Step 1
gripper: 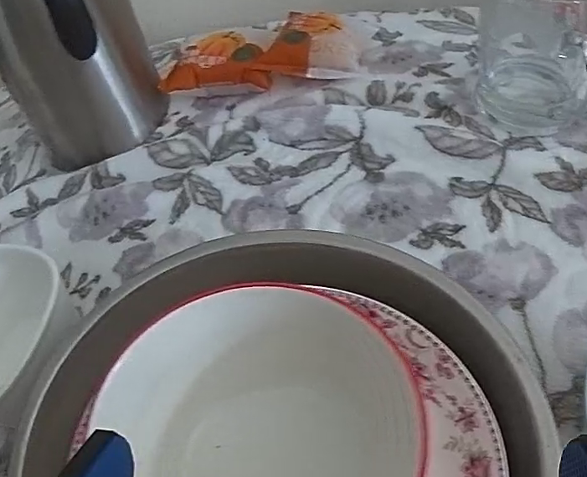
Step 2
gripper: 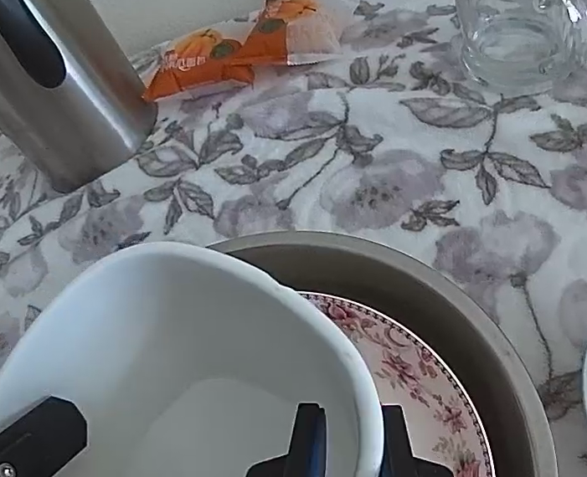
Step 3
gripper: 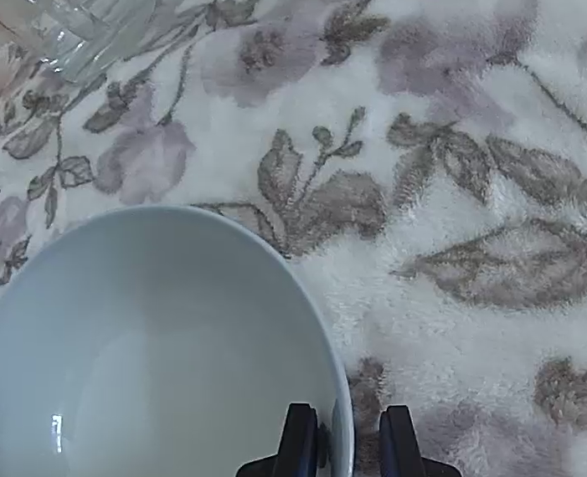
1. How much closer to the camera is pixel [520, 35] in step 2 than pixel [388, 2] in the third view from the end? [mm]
244 mm
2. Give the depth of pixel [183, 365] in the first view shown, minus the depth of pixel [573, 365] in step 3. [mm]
79 mm
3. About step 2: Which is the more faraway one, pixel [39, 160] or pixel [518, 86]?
pixel [39, 160]
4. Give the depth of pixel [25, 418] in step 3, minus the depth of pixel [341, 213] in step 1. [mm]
-194 mm
